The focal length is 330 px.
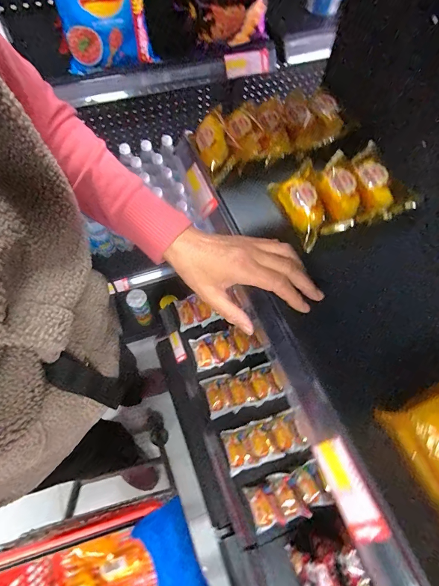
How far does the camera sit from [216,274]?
35.9 cm

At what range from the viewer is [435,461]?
275 mm

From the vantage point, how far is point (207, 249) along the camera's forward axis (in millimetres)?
363

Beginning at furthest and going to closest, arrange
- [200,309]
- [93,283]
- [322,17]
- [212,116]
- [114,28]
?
1. [200,309]
2. [322,17]
3. [114,28]
4. [212,116]
5. [93,283]

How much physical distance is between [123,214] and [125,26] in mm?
391

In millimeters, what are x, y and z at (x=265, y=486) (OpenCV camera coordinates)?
(111, 466, 783)

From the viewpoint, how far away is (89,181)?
365 millimetres

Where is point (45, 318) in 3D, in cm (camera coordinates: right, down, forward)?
(-13.0, 1.9, 24.2)

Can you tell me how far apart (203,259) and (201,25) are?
20.14 inches

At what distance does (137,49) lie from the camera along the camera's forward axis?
580mm

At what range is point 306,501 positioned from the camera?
2.515ft

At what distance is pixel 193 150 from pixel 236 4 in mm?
280

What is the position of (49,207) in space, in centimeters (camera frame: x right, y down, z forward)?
(-13.5, -6.7, 25.8)

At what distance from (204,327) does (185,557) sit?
21.63 inches

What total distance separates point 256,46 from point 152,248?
1.703 ft

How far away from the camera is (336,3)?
0.669 metres

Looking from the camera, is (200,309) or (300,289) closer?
(300,289)

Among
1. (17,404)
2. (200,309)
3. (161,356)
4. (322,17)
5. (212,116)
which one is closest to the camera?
(17,404)

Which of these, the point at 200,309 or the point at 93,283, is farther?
the point at 200,309

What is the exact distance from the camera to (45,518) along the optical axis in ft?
2.612

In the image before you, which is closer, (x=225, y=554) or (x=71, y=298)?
(x=71, y=298)

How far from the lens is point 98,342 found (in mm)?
409

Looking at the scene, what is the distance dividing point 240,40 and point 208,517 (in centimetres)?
126.1
